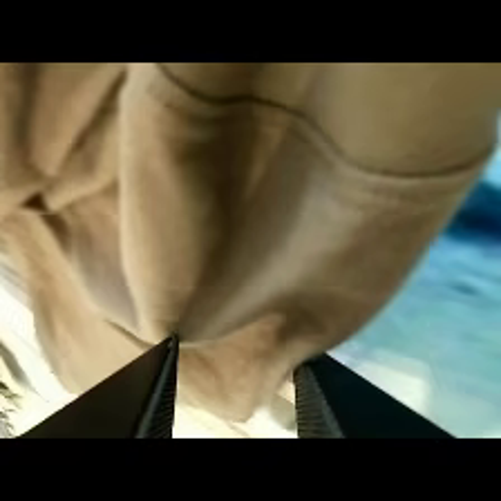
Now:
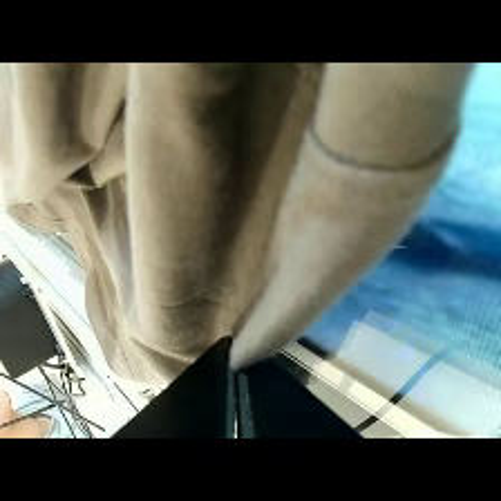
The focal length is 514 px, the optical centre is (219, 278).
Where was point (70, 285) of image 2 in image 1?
[11, 303]
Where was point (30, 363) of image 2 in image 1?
out of view
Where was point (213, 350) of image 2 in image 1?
on the gripper
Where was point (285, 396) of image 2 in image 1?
on the gripper
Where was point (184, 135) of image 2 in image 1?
[151, 193]
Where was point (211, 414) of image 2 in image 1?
on the gripper
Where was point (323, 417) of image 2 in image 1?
on the gripper
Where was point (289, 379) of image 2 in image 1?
on the gripper
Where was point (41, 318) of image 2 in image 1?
out of view
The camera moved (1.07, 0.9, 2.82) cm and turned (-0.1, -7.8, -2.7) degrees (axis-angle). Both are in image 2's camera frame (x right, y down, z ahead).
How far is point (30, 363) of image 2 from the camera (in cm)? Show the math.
Match in image 1: out of view, so can't triangulate
Estimated depth ≈ 65.2 cm
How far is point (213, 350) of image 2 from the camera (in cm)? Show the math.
Match in image 1: it moves with the camera, so can't triangulate
Estimated depth ≈ 15.2 cm
